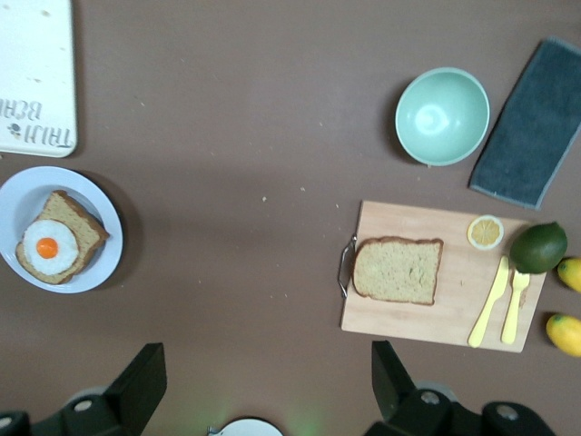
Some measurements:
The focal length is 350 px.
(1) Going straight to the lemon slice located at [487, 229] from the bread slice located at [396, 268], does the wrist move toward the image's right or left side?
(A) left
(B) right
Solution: B
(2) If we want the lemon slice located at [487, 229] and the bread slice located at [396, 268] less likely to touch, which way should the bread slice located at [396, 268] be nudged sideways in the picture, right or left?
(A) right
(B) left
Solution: B
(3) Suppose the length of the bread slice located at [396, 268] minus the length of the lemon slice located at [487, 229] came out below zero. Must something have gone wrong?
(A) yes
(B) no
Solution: A
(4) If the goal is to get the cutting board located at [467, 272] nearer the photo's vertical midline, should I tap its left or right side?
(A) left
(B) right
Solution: B
